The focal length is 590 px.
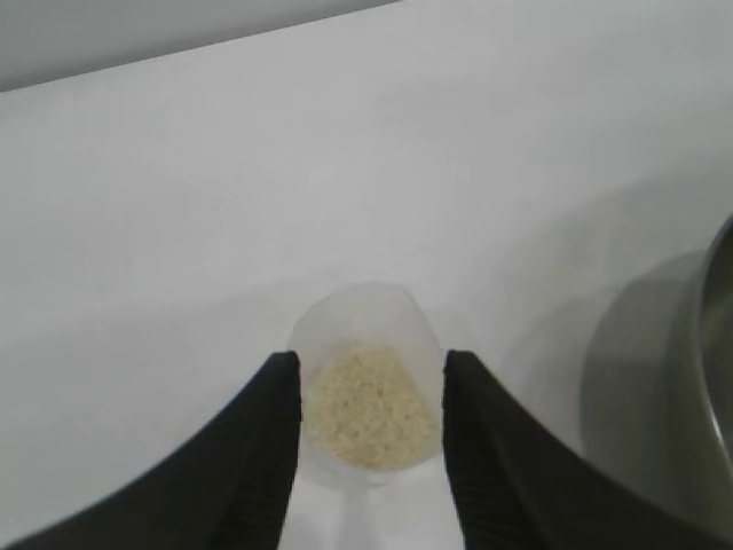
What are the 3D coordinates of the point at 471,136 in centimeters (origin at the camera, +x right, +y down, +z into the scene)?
(6.2, -7.8, 37.8)

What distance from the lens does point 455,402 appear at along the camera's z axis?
0.110 meters

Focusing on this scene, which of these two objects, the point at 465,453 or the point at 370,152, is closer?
the point at 465,453

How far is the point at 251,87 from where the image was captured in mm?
404

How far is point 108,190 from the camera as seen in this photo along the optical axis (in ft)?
1.170

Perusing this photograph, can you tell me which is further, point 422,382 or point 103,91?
point 103,91

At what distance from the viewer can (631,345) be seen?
311 mm

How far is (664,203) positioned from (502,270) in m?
0.110

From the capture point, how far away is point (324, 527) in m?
0.266

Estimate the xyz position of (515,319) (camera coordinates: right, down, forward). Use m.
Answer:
(0.076, 0.032, 0.319)

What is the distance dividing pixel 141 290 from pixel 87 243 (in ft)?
0.150

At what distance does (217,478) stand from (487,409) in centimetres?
4.3

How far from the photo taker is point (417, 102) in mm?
393

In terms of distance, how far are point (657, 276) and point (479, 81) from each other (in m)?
0.170

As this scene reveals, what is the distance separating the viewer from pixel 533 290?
326mm

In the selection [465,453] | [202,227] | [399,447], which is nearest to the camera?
[465,453]

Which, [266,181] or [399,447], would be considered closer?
[399,447]

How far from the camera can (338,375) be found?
292 mm

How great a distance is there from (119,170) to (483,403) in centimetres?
32.9

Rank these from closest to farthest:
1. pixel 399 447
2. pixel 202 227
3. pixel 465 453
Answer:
pixel 465 453 → pixel 399 447 → pixel 202 227

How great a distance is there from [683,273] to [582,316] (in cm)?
6.5

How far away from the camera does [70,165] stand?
0.364 m

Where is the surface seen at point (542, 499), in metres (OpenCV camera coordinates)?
(0.020, 0.029, 0.072)
